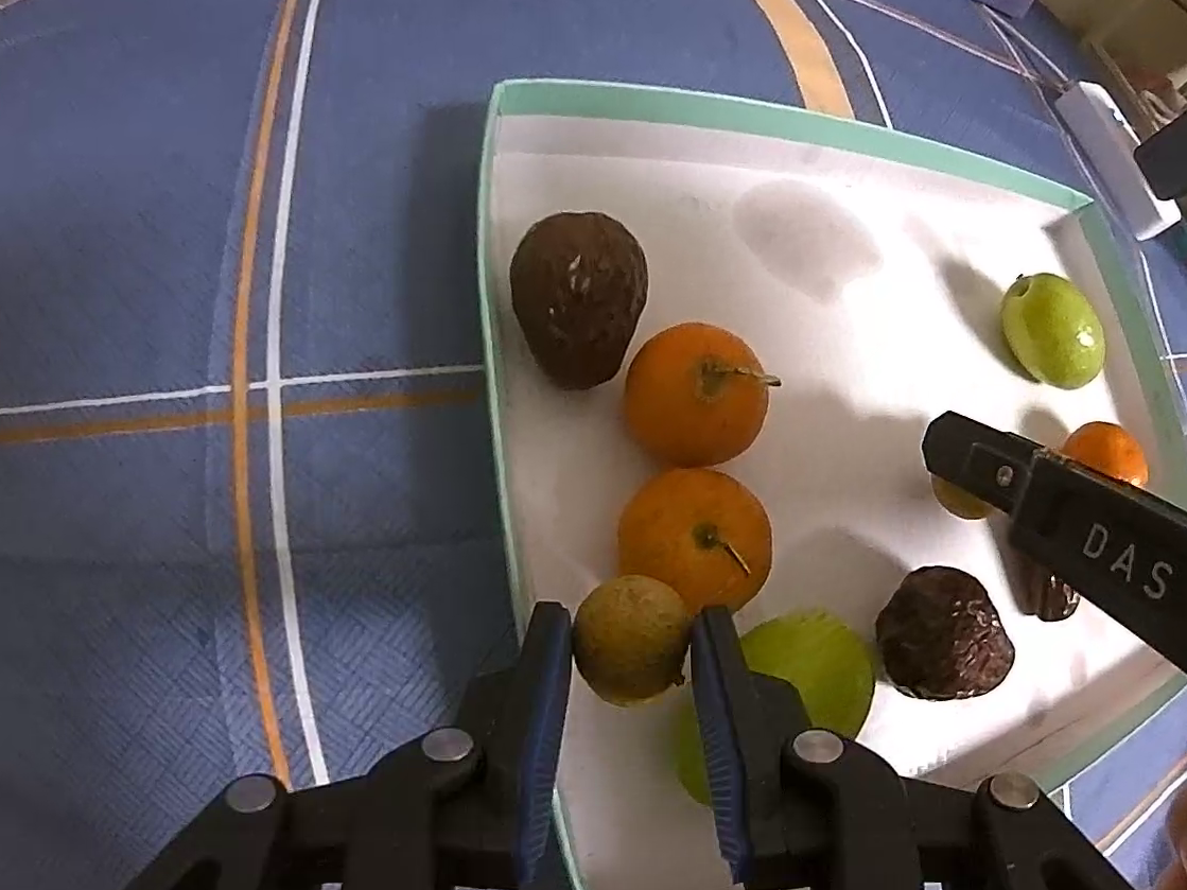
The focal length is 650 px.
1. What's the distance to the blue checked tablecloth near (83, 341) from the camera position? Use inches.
5.3 in.
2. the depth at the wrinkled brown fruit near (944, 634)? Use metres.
Estimated at 0.148 m.
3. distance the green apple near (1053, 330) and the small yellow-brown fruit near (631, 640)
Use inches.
Roughly 7.8 in in a straight line.
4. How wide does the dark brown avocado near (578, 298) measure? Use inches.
1.3 in wide.
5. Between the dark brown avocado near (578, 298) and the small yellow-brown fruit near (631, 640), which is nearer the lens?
I'd say the small yellow-brown fruit.
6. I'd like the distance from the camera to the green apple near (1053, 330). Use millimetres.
201 mm, roughly.
